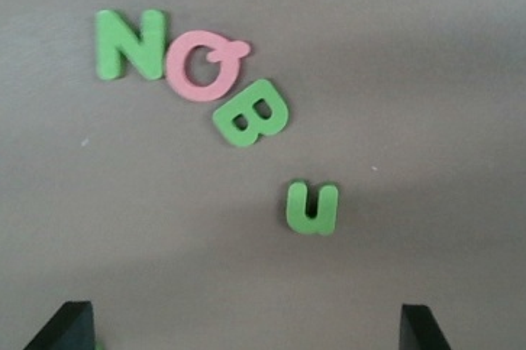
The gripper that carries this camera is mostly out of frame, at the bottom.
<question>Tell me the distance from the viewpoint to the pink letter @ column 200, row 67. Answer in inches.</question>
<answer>10.3 inches</answer>
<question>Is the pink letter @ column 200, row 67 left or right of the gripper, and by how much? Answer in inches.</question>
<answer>1.1 inches to the left</answer>
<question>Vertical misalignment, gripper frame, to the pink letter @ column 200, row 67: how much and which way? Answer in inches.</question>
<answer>3.2 inches up</answer>
